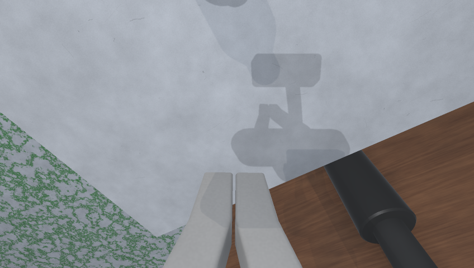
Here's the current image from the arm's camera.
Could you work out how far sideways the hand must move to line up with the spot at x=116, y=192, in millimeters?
181 to the left
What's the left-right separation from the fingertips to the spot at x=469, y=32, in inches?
9.7 to the right
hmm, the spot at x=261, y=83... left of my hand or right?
right
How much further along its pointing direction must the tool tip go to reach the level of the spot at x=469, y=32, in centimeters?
20.7
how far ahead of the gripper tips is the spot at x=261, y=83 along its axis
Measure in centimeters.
20.2
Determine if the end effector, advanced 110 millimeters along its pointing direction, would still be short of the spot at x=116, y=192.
yes
